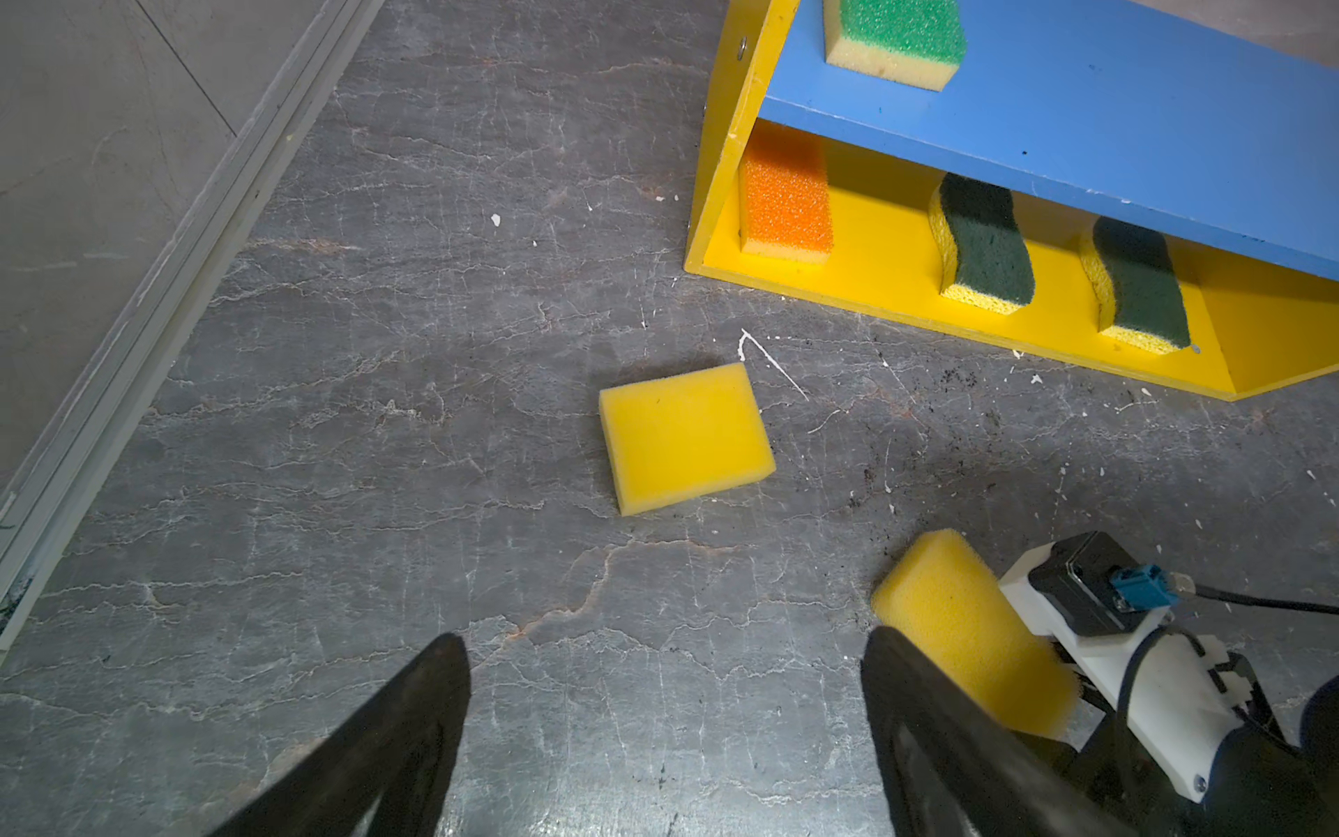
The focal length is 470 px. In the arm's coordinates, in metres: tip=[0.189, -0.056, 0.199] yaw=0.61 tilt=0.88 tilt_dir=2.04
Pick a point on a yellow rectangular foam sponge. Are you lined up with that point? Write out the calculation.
Yellow rectangular foam sponge: pixel (685, 437)
Where the gripper would land if lowered vertically: (607, 633)
Error right in the image: about 0.042 m
Error up in the image: about 0.101 m
Image right, in the arm's axes = (cos(yaw), sin(yaw)) = (cos(0.61), sin(0.61)) = (0.820, 0.573)
Image up, in the arm's axes = (-sin(yaw), cos(yaw)) = (-0.573, 0.820)
Move = error right * image right + error up * image up = 0.042 * (0.820, 0.573) + 0.101 * (-0.573, 0.820) = (-0.023, 0.107) m
New position = tip + move = (0.189, -0.056) + (-0.023, 0.107) = (0.166, 0.051) m
Length of the move = sqrt((-0.023)^2 + 0.107^2) = 0.109 m
Lined up (within 0.02 m)? 0.109 >= 0.02, so no
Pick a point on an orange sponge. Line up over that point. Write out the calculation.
Orange sponge: pixel (783, 172)
Where the gripper would land if lowered vertically: (607, 633)
Error right in the image: about 0.124 m
Error up in the image: about 0.311 m
Image right, in the arm's axes = (cos(yaw), sin(yaw)) = (cos(0.61), sin(0.61)) = (0.820, 0.573)
Image up, in the arm's axes = (-sin(yaw), cos(yaw)) = (-0.573, 0.820)
Move = error right * image right + error up * image up = 0.124 * (0.820, 0.573) + 0.311 * (-0.573, 0.820) = (-0.077, 0.326) m
New position = tip + move = (0.189, -0.056) + (-0.077, 0.326) = (0.112, 0.270) m
Length of the move = sqrt((-0.077)^2 + 0.326^2) = 0.335 m
Lined up to begin with (within 0.02 m)? 0.335 >= 0.02, so no
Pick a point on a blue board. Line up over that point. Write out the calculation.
Blue board: pixel (1109, 109)
Where the gripper would land if lowered vertically: (607, 633)
Error right in the image: about 0.288 m
Error up in the image: about 0.274 m
Image right, in the arm's axes = (cos(yaw), sin(yaw)) = (cos(0.61), sin(0.61)) = (0.820, 0.573)
Image up, in the arm's axes = (-sin(yaw), cos(yaw)) = (-0.573, 0.820)
Move = error right * image right + error up * image up = 0.288 * (0.820, 0.573) + 0.274 * (-0.573, 0.820) = (0.079, 0.390) m
New position = tip + move = (0.189, -0.056) + (0.079, 0.390) = (0.268, 0.334) m
Length of the move = sqrt(0.079^2 + 0.390^2) = 0.398 m
Lined up to begin with (within 0.02 m)? 0.398 >= 0.02, so no
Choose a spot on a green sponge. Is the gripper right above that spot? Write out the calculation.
Green sponge: pixel (987, 266)
Where the gripper would land if lowered vertically: (607, 633)
Error right in the image: about 0.291 m
Error up in the image: about 0.248 m
Image right, in the arm's axes = (cos(yaw), sin(yaw)) = (cos(0.61), sin(0.61)) = (0.820, 0.573)
Image up, in the arm's axes = (-sin(yaw), cos(yaw)) = (-0.573, 0.820)
Move = error right * image right + error up * image up = 0.291 * (0.820, 0.573) + 0.248 * (-0.573, 0.820) = (0.097, 0.370) m
New position = tip + move = (0.189, -0.056) + (0.097, 0.370) = (0.286, 0.314) m
Length of the move = sqrt(0.097^2 + 0.370^2) = 0.383 m
Lined up (within 0.02 m)? 0.383 >= 0.02, so no
